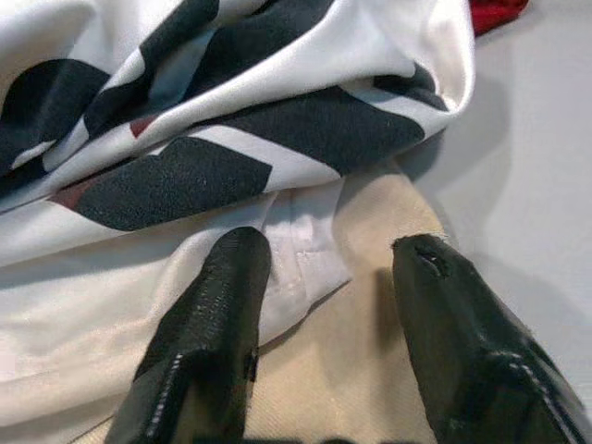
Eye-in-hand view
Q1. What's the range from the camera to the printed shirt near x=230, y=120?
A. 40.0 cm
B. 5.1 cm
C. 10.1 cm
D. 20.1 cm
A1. C

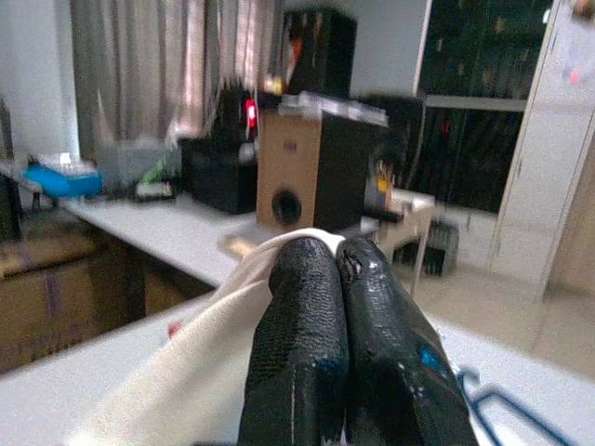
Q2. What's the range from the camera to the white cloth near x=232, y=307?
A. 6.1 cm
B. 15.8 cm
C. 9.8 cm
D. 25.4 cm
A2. C

